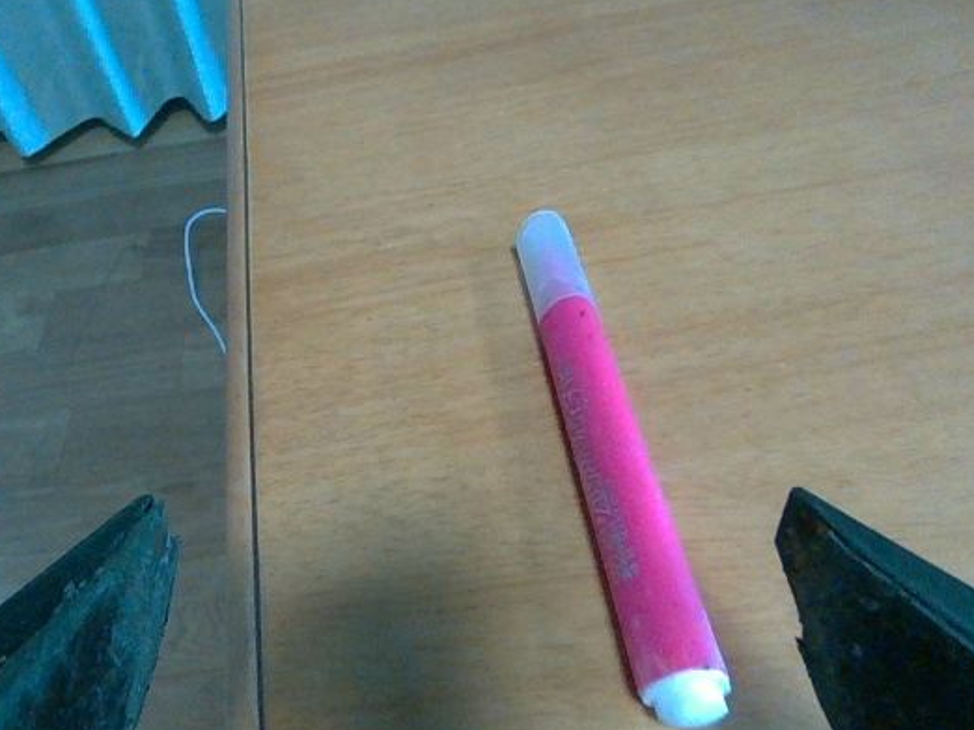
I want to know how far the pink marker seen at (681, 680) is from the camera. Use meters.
0.128 m
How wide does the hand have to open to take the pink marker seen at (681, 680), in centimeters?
1.5 cm
